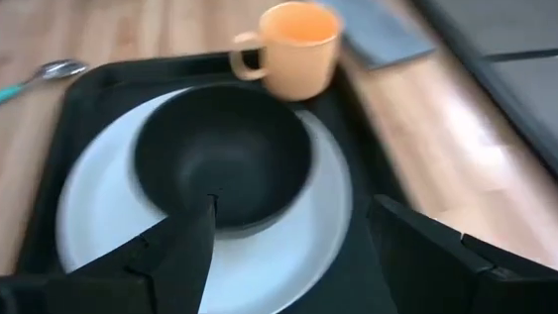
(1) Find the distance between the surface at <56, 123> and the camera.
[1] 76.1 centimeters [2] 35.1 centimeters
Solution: 2
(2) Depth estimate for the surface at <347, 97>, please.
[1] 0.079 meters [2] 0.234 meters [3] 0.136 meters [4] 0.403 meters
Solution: 4
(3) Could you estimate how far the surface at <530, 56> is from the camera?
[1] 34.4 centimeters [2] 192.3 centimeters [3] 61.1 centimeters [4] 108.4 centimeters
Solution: 2
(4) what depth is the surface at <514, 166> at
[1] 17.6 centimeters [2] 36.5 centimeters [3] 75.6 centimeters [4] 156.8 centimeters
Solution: 2
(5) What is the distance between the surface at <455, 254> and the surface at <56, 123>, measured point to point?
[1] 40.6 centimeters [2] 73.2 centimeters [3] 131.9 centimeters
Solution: 1
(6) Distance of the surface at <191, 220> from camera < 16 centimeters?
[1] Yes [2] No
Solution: 1
